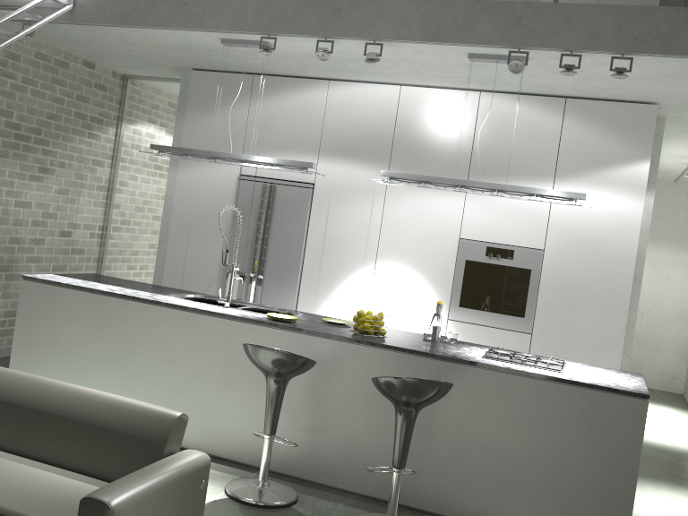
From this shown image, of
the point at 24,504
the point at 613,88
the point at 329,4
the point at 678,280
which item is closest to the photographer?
the point at 24,504

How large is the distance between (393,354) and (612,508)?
1.51 meters

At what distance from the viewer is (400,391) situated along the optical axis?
4.34 m

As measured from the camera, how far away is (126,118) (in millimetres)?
8569

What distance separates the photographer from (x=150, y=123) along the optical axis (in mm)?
8477

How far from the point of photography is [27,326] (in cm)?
587

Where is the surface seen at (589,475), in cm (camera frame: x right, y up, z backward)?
(141, -125, -468)

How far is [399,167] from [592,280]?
6.12 ft

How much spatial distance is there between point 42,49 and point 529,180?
15.1ft

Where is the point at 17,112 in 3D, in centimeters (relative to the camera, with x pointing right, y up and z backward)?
(-299, 133, -711)

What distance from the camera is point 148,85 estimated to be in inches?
334

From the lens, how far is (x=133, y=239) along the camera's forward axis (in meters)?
8.53

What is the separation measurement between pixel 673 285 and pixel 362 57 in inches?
291

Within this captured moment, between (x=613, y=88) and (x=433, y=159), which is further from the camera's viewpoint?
(x=433, y=159)

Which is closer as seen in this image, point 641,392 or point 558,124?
point 641,392

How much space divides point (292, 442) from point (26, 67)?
450 centimetres

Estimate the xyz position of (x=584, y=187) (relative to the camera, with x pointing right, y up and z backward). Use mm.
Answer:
(1947, 572, -6515)

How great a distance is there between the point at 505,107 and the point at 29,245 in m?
4.61

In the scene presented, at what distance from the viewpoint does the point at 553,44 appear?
5.14 metres

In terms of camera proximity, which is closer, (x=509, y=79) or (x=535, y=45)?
(x=535, y=45)

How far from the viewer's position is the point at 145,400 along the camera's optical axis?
5565 mm

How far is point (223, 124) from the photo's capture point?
7.50m

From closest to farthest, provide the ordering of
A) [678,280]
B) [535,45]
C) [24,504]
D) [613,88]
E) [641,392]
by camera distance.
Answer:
[24,504] → [641,392] → [535,45] → [613,88] → [678,280]
